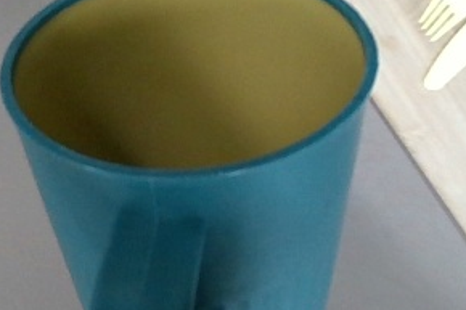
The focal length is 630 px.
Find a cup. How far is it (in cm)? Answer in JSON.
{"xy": [183, 98], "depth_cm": 17.3}
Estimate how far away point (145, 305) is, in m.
0.106
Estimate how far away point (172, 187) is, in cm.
10.8
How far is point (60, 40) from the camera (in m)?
0.149
